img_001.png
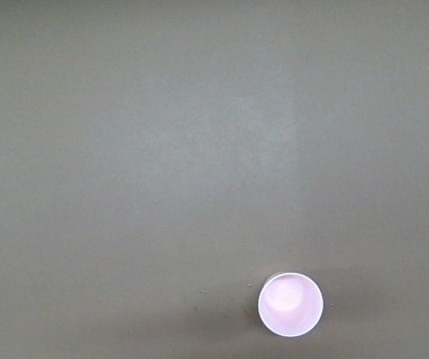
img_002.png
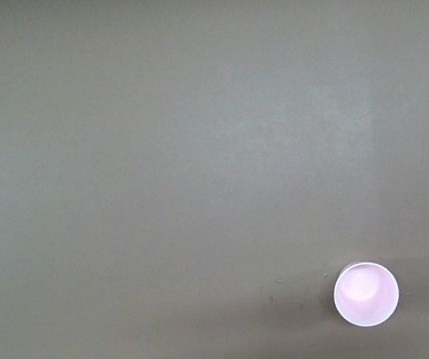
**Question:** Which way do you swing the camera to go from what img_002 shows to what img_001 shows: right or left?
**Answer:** Right.

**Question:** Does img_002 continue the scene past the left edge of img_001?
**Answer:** Yes.

